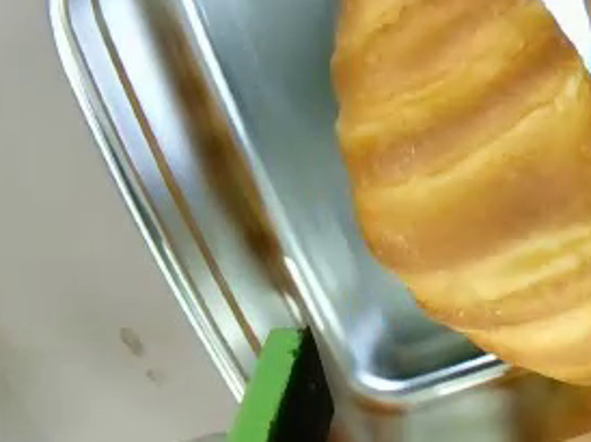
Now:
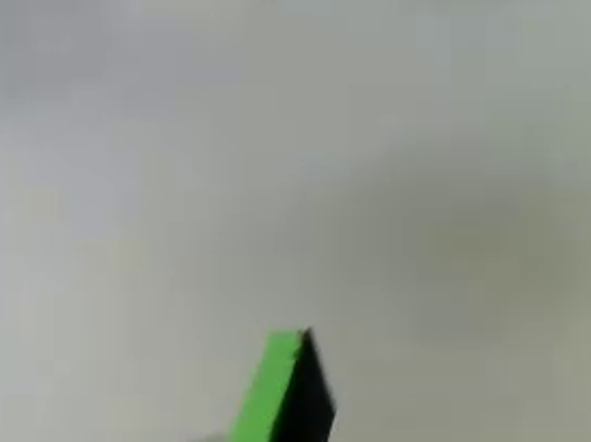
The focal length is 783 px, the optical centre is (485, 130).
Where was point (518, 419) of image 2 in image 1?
out of view
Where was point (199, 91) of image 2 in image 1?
out of view
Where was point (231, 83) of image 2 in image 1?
out of view
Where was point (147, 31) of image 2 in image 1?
out of view
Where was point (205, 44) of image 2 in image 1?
out of view
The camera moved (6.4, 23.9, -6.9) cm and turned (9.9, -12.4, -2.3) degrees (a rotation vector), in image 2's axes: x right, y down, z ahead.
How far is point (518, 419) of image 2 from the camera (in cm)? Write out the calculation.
Same point in image 1: out of view, so can't triangulate
Depth by eye ≈ 33.4 cm
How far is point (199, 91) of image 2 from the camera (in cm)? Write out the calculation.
Same point in image 1: out of view, so can't triangulate
Depth by eye ≈ 32.0 cm
